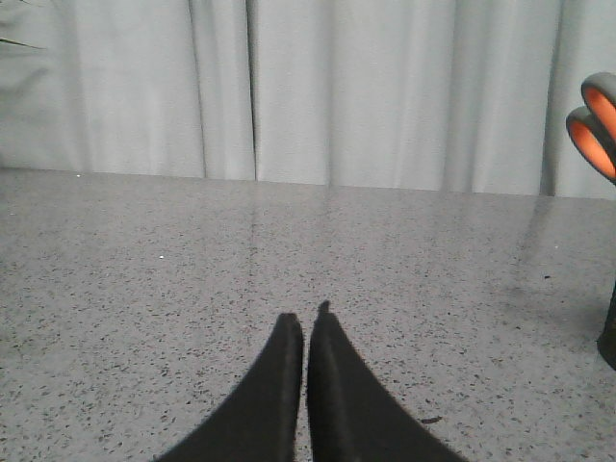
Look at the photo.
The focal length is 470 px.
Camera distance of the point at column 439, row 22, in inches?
23.3 in

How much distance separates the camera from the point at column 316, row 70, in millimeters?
624 mm

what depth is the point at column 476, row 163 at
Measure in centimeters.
66.4 cm

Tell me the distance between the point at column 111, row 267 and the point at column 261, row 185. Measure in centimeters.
28.7 cm

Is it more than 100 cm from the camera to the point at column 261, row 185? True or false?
false

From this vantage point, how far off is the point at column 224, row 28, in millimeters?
605 mm

